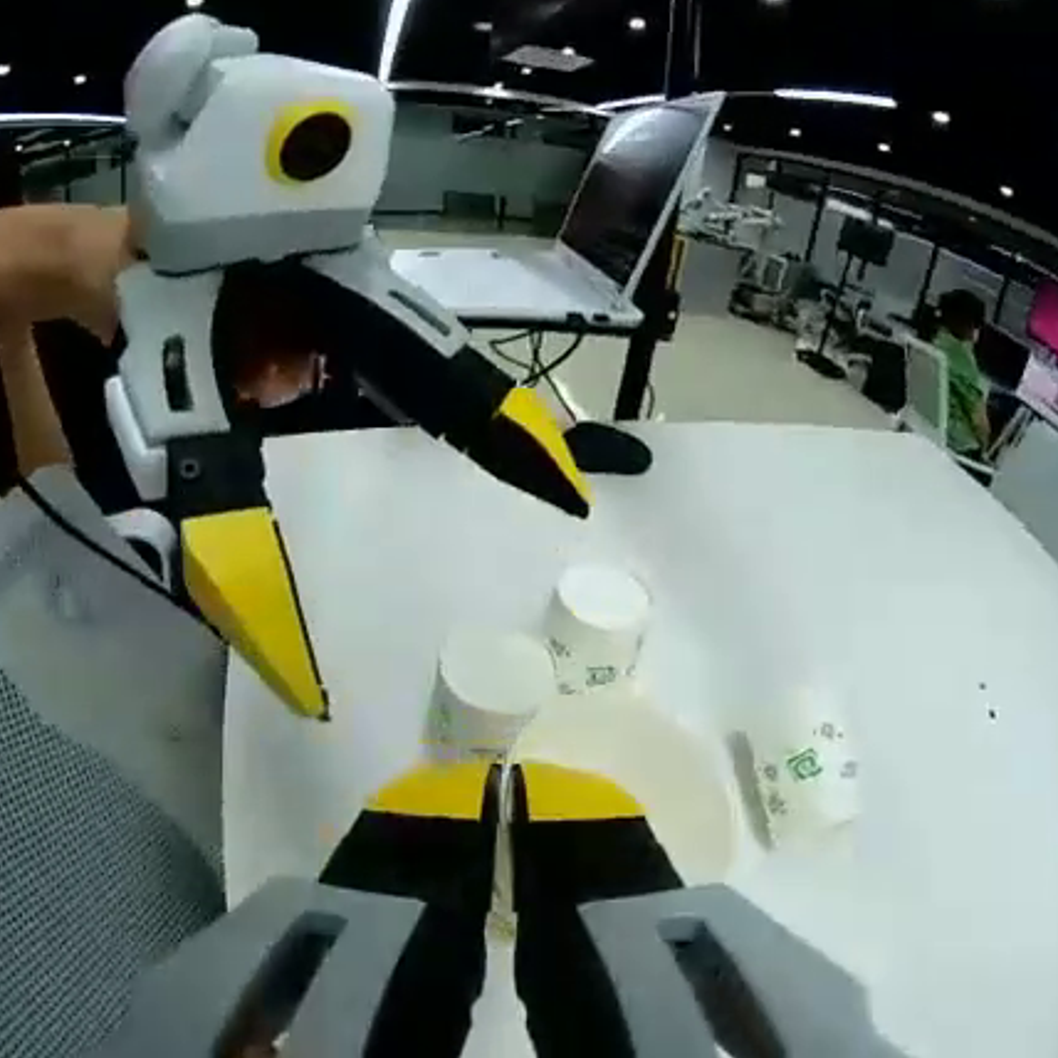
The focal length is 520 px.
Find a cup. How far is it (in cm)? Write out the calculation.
Position in the image: (599, 614)
Edges: (545, 629), (643, 629)
Size in the image = 643 − 545 = 98 px
Actual size ≈ 5.1 cm
Distance = focal length × actual size / size in the image = 520 × 5.1 / 98 = 27.1 cm
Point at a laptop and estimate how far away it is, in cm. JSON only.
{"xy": [582, 280], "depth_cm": 56.0}
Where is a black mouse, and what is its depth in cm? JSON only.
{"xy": [604, 448], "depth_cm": 53.2}
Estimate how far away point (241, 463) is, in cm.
11.0
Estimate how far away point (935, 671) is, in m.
0.338
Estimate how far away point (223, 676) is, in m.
0.300
